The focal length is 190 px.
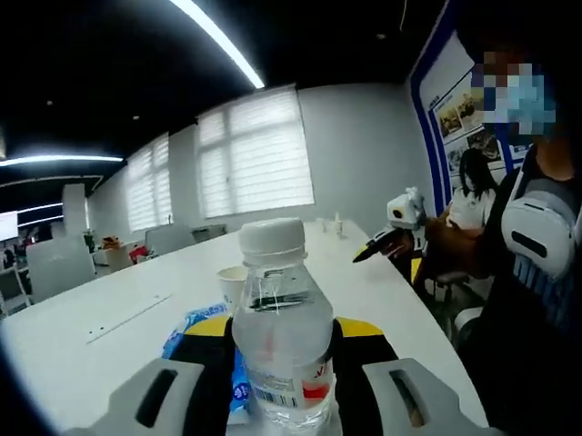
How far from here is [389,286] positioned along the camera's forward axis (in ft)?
1.155

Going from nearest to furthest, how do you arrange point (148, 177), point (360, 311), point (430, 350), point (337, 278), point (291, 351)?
point (291, 351) < point (430, 350) < point (360, 311) < point (337, 278) < point (148, 177)

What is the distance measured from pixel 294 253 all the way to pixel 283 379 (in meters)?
0.066

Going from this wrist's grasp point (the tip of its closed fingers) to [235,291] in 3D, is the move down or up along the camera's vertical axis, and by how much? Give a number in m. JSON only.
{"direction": "down", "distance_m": 0.029}

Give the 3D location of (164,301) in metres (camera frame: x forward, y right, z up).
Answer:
(0.379, -0.309, -0.175)

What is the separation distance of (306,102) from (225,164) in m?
1.463

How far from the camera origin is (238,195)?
103.13 inches

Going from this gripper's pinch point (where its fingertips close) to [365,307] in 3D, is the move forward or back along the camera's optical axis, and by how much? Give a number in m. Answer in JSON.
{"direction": "forward", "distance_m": 0.172}

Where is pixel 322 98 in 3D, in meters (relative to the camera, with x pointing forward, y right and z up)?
(2.122, 0.438, 1.764)

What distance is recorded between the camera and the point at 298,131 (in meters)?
2.295

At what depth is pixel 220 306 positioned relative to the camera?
313 mm

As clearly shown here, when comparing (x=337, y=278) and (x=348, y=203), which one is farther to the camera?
(x=348, y=203)

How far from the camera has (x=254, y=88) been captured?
89.84 inches

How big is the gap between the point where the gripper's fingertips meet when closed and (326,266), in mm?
435

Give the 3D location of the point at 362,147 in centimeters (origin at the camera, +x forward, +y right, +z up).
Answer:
(213.5, 90.9, 103.3)

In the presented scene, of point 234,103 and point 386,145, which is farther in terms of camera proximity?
point 234,103

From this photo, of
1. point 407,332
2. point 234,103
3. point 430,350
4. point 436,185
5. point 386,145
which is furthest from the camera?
point 234,103

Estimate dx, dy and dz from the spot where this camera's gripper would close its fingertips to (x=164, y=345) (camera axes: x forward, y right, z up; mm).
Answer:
(89, -194, -130)

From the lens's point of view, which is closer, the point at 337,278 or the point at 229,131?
the point at 337,278

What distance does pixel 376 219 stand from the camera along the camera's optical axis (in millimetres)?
2246

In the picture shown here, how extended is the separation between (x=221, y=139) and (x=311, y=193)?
1.579 m

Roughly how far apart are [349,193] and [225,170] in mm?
1761

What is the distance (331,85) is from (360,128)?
0.759 metres

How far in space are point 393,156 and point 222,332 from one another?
257.0cm

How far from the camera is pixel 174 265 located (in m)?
0.714

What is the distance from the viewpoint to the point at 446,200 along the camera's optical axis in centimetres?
160.5

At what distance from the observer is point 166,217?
2.952m
